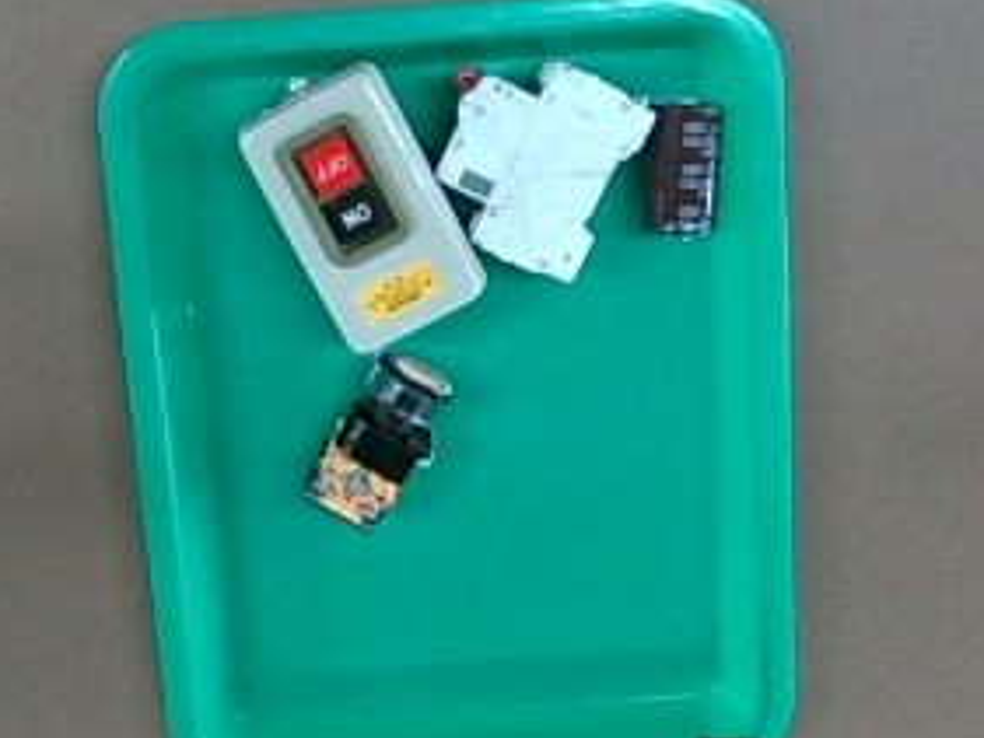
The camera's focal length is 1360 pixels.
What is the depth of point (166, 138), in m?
0.544
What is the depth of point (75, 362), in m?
0.573
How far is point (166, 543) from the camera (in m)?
0.559
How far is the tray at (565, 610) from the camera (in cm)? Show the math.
True span ≈ 26.5 cm
Edge pixels: (136, 420), (789, 377)
Apparent span = sqrt((789 - 136)^2 + (420 - 377)^2) = 654 px
Distance = focal length * true span / apparent span = 1360 * 26.5 / 654 = 55.1 cm
